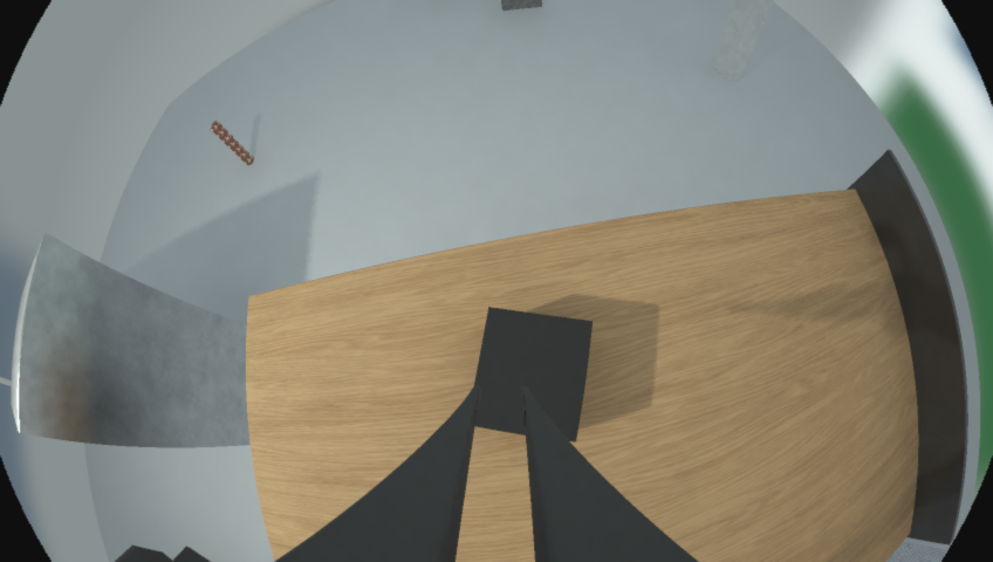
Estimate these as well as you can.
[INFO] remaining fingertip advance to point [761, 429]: 9.6 cm.
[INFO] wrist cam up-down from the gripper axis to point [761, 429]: 12.1 cm down.
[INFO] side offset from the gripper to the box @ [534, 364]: 2.4 cm to the right.
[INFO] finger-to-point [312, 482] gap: 30.2 cm.
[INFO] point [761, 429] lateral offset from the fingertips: 28.1 cm to the right.
